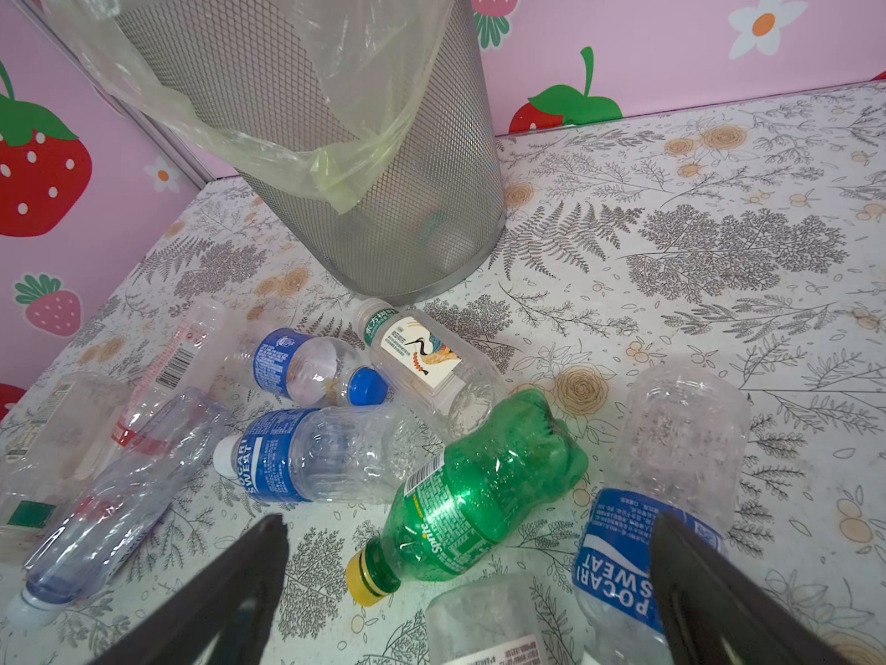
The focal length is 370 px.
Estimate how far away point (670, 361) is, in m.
0.274
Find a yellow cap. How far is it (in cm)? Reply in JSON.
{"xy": [362, 587], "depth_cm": 22.4}
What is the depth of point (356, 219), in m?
0.302
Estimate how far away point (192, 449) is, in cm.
35.3
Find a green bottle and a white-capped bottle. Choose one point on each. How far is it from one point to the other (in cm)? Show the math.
Green bottle: at (517, 463), depth ≈ 20.2 cm
White-capped bottle: at (439, 372), depth ≈ 24.5 cm
Offset in the image plane ≈ 6.1 cm
Depth offset = 24.5 − 20.2 = 4.3 cm
Distance = √(offset in the image plane² + depth offset²) = √(6.1² + 4.3²) = 7.5 cm
